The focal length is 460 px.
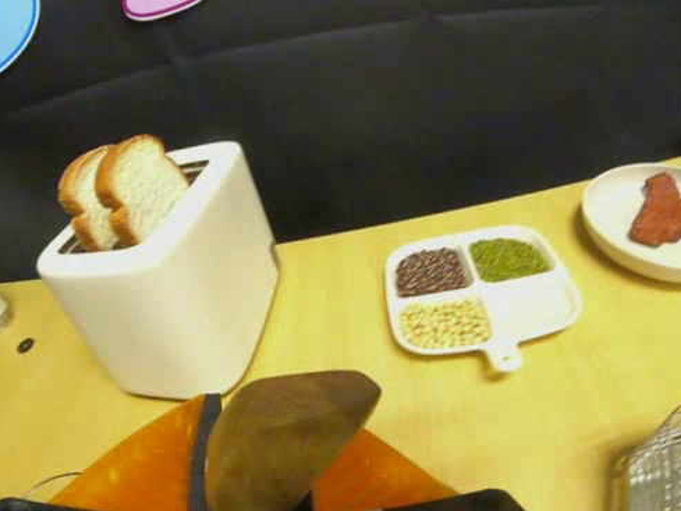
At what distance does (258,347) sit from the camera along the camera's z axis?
1.273 ft

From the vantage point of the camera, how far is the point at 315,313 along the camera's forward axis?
414 millimetres

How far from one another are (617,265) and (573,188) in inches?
6.79

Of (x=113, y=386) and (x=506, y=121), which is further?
(x=506, y=121)

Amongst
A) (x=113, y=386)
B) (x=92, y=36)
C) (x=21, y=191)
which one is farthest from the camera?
(x=21, y=191)

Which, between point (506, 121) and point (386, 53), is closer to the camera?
point (386, 53)

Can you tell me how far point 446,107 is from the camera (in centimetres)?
55.1

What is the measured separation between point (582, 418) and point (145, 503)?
10.87 inches

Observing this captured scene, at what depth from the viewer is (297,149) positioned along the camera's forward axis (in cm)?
54.5

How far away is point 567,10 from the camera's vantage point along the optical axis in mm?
500

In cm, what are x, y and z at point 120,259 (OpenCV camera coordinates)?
(-13.5, 0.6, 25.4)

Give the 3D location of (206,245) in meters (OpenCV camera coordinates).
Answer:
(-0.094, -0.007, 0.306)

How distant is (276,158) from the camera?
0.547 m

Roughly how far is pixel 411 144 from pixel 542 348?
1.176 ft

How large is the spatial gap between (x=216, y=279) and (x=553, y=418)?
265 millimetres

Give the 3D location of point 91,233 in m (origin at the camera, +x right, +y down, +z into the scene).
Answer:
(-0.173, -0.014, 0.278)

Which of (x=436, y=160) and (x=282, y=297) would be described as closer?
(x=282, y=297)

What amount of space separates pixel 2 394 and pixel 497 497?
47.7 cm

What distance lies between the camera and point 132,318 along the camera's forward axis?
0.906 feet

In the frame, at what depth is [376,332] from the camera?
1.233 ft

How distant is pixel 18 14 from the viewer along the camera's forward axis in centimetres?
37.6

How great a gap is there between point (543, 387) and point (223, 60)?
49.7 cm

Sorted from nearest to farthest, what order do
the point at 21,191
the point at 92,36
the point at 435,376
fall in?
the point at 435,376 → the point at 92,36 → the point at 21,191
